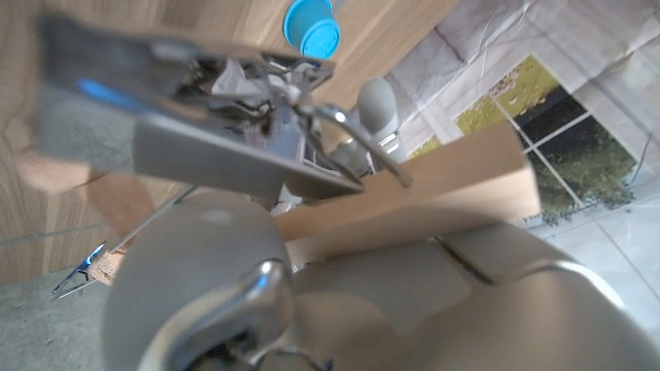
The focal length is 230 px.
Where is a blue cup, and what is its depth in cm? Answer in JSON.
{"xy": [310, 27], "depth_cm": 28.5}
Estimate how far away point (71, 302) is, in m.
0.56
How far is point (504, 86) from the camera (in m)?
0.42
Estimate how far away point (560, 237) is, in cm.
37.6
